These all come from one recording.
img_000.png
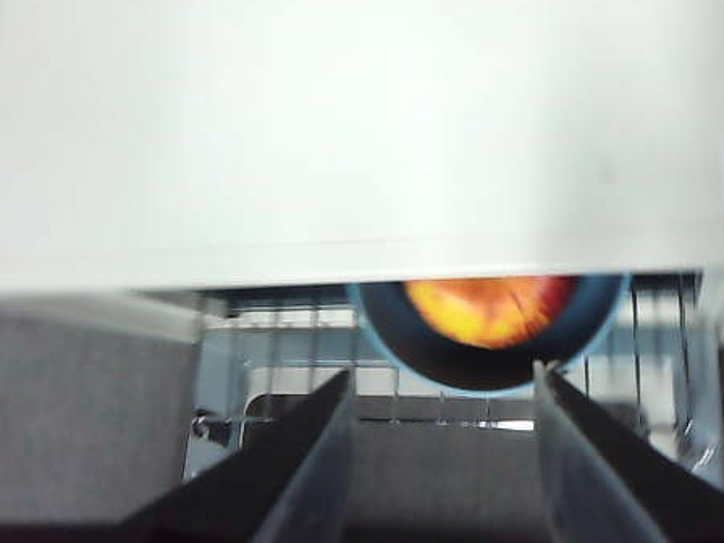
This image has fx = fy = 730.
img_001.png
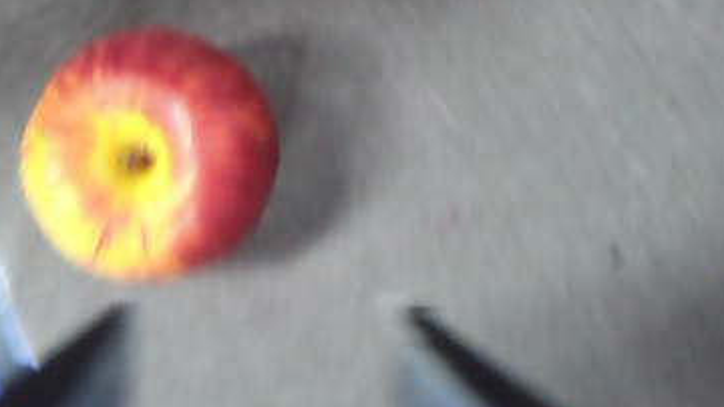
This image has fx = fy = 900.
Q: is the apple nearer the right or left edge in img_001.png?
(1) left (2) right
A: (1)
